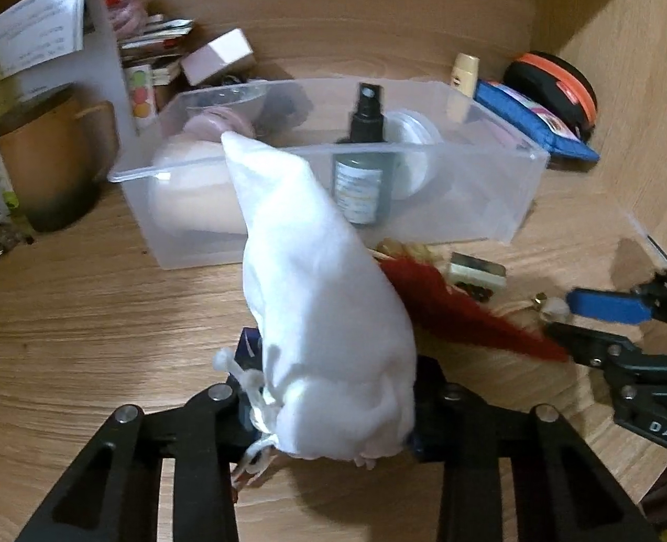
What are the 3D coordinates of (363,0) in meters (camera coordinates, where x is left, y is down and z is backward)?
(-0.037, -0.334, -0.294)

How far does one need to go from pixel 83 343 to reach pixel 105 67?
0.23m

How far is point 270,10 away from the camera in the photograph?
28.4 cm

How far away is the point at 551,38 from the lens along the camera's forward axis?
30.4cm

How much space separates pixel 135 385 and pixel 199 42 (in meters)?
0.37

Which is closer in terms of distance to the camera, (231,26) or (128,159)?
(128,159)

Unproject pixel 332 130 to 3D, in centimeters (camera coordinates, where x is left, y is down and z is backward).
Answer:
(0.1, -13.6, -29.3)

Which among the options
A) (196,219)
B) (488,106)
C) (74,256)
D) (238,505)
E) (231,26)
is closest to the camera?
(238,505)

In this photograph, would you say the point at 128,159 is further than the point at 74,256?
No

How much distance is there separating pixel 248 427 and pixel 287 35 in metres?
0.41

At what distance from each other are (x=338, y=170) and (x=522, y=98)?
13.20 inches

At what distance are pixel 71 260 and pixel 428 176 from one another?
0.26 meters

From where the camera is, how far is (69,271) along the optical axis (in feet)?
0.59

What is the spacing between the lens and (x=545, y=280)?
19.3cm

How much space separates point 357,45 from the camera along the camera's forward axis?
0.34 meters

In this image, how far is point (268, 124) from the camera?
27.4 cm

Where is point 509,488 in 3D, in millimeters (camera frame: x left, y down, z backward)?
(-77, 98, -103)

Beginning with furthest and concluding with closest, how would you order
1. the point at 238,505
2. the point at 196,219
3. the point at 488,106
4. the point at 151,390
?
the point at 488,106 → the point at 196,219 → the point at 151,390 → the point at 238,505

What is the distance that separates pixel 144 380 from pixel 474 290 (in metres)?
0.18

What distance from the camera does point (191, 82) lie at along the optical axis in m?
0.27

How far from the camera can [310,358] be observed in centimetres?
7.4

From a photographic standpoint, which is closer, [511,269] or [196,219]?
[196,219]

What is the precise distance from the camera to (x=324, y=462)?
4.62 inches
